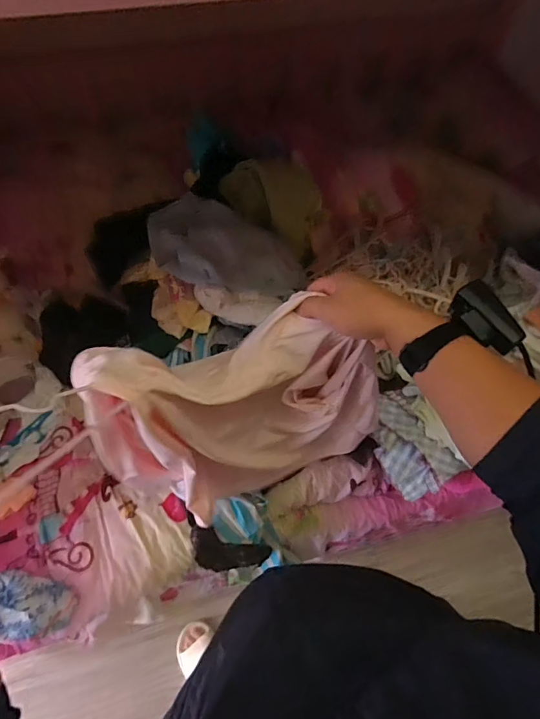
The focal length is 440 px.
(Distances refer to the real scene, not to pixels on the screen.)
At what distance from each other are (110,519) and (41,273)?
0.687m

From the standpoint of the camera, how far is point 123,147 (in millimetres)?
1433

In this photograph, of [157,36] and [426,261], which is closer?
[426,261]

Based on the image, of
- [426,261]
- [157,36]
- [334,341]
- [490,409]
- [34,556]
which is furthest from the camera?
[157,36]

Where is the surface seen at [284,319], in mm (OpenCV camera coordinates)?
(16, -44, 490)

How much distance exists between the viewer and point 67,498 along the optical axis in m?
0.943

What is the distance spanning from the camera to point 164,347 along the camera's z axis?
1.056 metres

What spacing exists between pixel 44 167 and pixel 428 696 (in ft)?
5.127

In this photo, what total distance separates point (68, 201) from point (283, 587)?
1.298m

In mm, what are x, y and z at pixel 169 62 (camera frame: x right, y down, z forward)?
(-335, -989, 1473)

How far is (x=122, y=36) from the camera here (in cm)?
139.2

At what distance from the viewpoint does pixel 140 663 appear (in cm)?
124.2

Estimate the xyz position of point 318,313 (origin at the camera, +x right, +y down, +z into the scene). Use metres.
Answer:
(0.050, -0.048, 0.456)

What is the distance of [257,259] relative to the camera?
3.256 ft

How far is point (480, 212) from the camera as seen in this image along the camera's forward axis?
4.367 ft

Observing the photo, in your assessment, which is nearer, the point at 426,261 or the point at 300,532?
the point at 300,532

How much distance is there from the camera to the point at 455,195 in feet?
4.484

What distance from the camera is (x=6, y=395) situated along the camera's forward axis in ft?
3.293

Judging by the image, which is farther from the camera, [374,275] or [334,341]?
[374,275]

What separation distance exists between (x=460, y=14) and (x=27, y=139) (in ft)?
5.328

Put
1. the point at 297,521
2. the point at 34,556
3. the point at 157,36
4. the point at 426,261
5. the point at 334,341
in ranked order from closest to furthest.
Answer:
the point at 334,341
the point at 34,556
the point at 297,521
the point at 426,261
the point at 157,36

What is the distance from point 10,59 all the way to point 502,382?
1.593 meters

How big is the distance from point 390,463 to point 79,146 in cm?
132.8
